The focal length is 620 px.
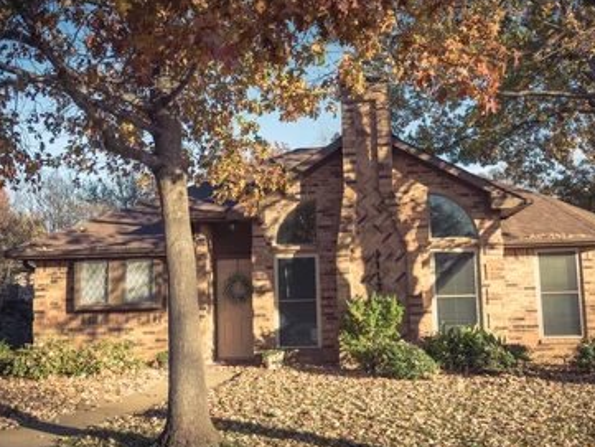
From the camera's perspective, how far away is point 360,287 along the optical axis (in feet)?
42.9

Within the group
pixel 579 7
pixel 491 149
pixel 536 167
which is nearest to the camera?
pixel 579 7

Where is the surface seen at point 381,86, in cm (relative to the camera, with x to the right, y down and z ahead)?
(188, -306, 1377)

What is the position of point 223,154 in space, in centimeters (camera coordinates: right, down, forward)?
(-130, -121, 1083)

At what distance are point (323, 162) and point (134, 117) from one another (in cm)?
731

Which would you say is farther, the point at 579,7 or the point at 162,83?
the point at 579,7

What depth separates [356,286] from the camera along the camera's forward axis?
514 inches

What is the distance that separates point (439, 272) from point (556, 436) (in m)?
6.45

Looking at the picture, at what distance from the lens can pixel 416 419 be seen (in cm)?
795

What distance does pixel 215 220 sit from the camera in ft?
46.0

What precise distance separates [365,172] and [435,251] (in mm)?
2333

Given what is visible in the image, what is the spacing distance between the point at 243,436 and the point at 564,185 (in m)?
18.8

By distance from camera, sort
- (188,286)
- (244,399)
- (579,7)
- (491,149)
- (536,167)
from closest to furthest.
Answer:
(188,286)
(244,399)
(579,7)
(491,149)
(536,167)

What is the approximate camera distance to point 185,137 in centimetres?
1098

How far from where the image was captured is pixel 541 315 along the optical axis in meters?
14.1

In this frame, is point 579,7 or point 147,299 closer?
point 579,7

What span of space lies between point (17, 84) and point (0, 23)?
2.50 ft

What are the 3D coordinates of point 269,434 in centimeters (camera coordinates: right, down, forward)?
(-33, 249, 730)

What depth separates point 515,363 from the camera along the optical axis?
12054 millimetres

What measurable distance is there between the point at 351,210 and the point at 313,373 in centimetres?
351

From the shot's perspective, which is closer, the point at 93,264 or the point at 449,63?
the point at 449,63

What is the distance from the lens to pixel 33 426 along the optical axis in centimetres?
830

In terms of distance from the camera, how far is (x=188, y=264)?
22.1 feet
